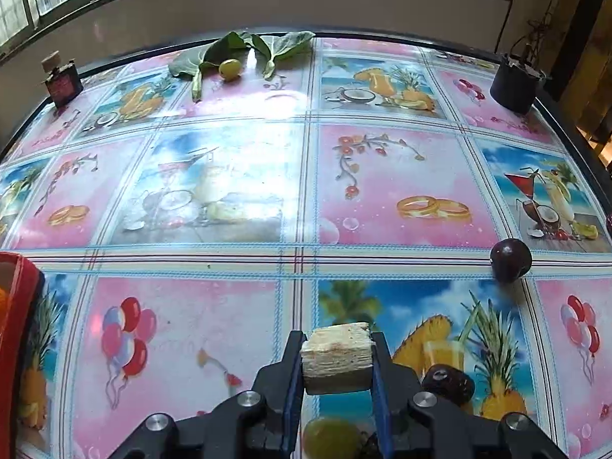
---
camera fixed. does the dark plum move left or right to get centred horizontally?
left

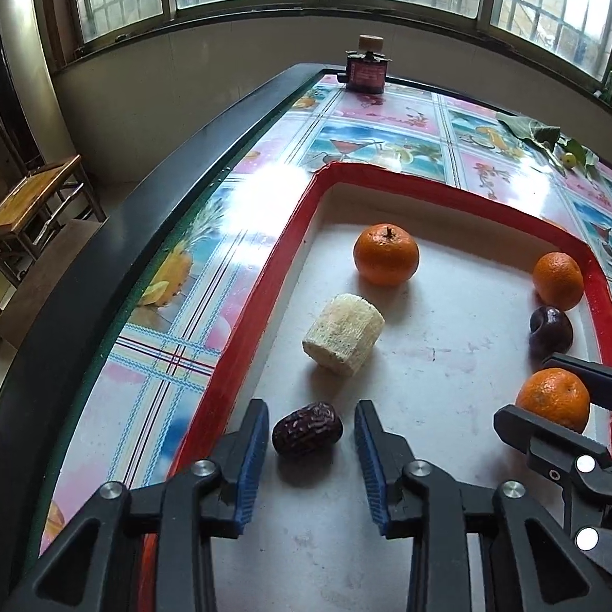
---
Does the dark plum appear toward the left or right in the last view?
right

